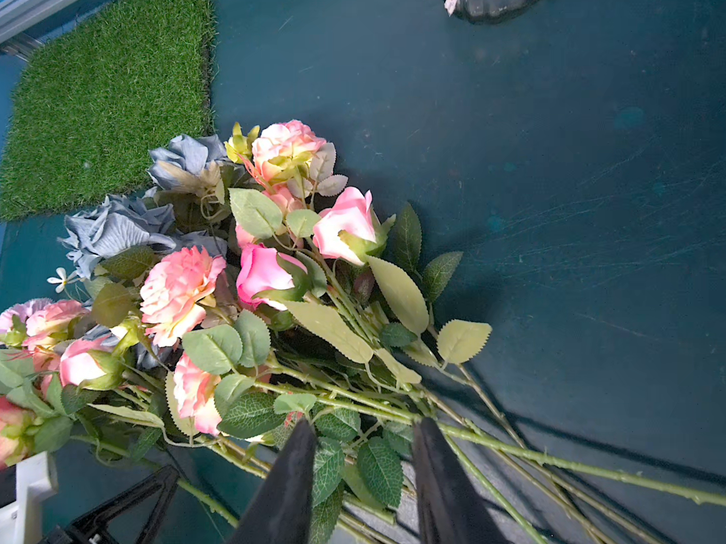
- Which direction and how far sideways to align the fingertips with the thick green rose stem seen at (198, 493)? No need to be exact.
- 6 in to the left to line up with the thick green rose stem seen at (198, 493).
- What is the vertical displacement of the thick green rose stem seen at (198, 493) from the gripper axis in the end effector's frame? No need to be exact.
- Around 10 in down, I think.
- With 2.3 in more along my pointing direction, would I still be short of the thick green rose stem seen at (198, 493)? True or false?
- true
